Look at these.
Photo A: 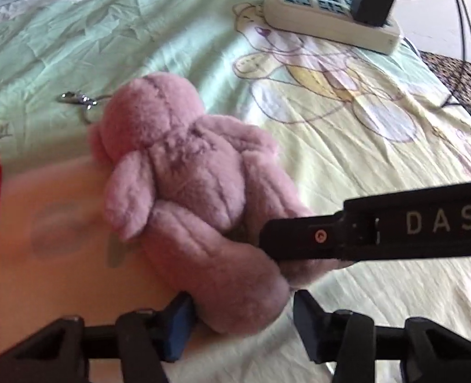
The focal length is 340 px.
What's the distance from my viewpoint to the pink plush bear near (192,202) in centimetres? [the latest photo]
16.2 centimeters.
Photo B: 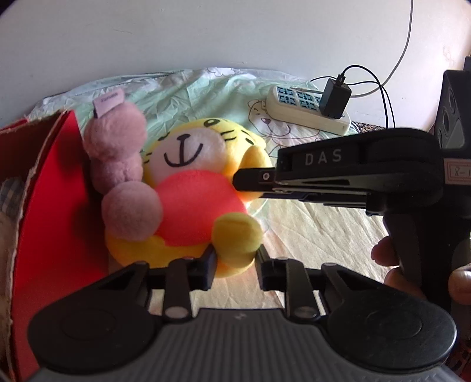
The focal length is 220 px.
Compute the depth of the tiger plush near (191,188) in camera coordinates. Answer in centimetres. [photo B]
16.6 centimeters.
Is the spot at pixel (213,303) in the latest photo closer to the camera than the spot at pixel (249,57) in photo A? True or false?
True.
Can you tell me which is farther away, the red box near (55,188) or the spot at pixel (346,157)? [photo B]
The red box near (55,188).
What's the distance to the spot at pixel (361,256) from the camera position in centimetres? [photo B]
23.4 centimeters.
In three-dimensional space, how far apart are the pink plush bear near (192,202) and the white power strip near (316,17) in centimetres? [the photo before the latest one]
28.7 centimeters.
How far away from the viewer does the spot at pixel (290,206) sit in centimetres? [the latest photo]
26.6 centimeters.
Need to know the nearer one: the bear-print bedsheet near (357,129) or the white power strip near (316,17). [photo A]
The bear-print bedsheet.
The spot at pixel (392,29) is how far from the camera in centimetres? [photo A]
34.4 centimeters.
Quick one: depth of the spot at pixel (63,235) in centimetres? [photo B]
10.0 centimeters.
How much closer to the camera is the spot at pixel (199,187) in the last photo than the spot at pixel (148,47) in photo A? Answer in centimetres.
12.8 centimeters.
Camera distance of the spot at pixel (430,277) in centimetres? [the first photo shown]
19.0 centimeters.
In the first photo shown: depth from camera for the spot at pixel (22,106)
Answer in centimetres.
23.3 centimeters.
